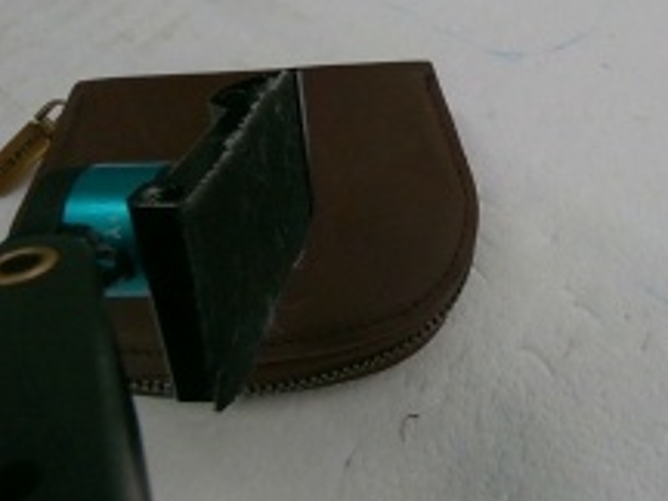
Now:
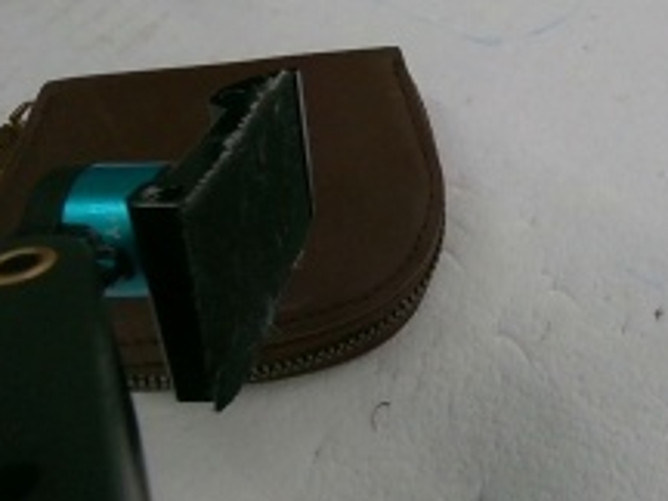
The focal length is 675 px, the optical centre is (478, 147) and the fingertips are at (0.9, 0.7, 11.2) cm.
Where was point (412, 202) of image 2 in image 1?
[448, 219]
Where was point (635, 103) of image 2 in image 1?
[653, 123]
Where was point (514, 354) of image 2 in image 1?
[539, 369]
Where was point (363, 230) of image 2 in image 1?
[400, 246]
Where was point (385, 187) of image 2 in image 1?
[420, 203]
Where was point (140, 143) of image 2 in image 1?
[174, 148]
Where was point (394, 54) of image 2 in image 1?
[425, 68]
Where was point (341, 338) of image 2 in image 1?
[376, 352]
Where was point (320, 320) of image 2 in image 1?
[358, 334]
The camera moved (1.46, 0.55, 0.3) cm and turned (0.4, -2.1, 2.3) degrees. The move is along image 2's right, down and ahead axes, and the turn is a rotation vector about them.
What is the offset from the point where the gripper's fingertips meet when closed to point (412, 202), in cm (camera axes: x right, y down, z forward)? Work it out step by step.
Same point in image 1: (448, 219)
Lens distortion: small
Corrected for the turn = (448, 219) rotated by (-0.4, 2.1, -2.3) degrees = (476, 224)
Disparity in x = 476 - 412 = 64 px
Pixels from centre = 476 - 478 = -2 px
Depth = (focal length × move right - pixels from centre × move ahead) / disparity = (675 × 1.46 - (-2) × 0.3) / 64 = (985.5 - (-0.6)) / 64 = 986.1 / 64 = 15.4 cm
Right of the camera = (x - centre x) × depth / focal length = (412 - 478) × 15.4 / 675 = -1.5 cm
Down from the camera = (y - centre y) × depth / focal length = (202 - 147) × 15.4 / 675 = 1.3 cm
Offset = (right, down, depth) - fingertips = (-1.5, 1.3, 15.4) - (0.9, 0.7, 11.2) = (-2.4, 0.6, 4.2) cm
Between the fingers? no
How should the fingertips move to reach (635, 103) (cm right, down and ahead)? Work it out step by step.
Same point in image 1: (653, 123)
Lens distortion: small
Corrected for the turn = (653, 123) rotated by (-0.4, 2.1, -2.3) degrees = (679, 120)
Disparity in x = 679 - 635 = 44 px
Pixels from centre = 679 - 478 = 201 px
Depth = (focal length × move right - pixels from centre × move ahead) / disparity = (675 × 1.46 - 201 × 0.3) / 44 = (985.5 - 60.3) / 44 = 925.2 / 44 = 21.0 cm
Right of the camera = (x - centre x) × depth / focal length = (635 - 478) × 21.0 / 675 = 4.9 cm
Down from the camera = (y - centre y) × depth / focal length = (103 - 147) × 21.0 / 675 = -1.4 cm
Offset = (right, down, depth) - fingertips = (4.9, -1.4, 21.0) - (0.9, 0.7, 11.2) = (4.0, -2.1, 9.8) cm
Between the fingers? no
